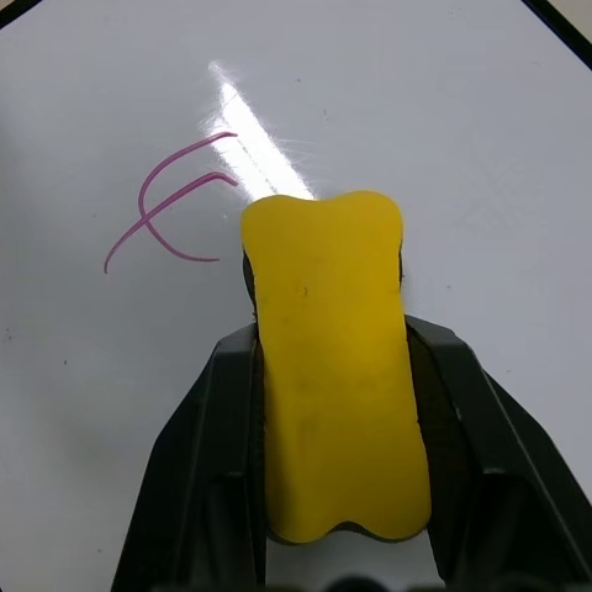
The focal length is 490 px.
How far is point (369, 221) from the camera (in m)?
0.098
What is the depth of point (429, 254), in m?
0.124
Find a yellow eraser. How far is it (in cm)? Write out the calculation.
Pixel: (332, 369)
Edge pixels: (321, 200), (350, 523)
Size in pixels = sqrt((350 - 321)**2 + (523 - 200)**2) = 324 px
Actual size ~ 6.0 cm
Depth = focal length * actual size / size in pixels = 490 * 6.0 / 324 = 9.1 cm
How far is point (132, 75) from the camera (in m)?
0.139
